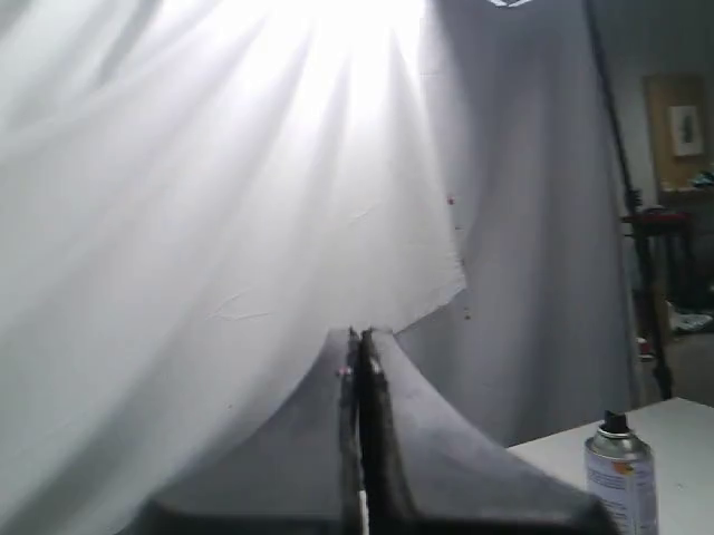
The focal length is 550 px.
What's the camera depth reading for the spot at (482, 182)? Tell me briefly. The spot at (482, 182) appears at a camera distance of 108.8cm.
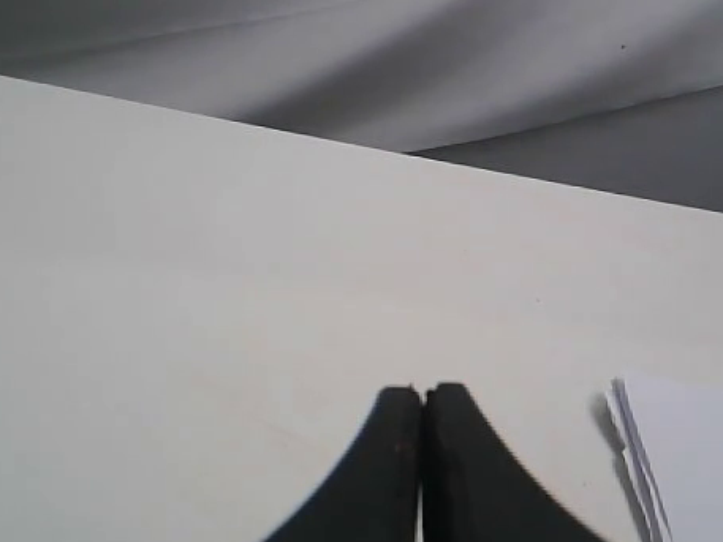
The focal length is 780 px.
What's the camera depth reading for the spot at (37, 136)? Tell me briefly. The spot at (37, 136) appears at a camera distance of 62.3cm.
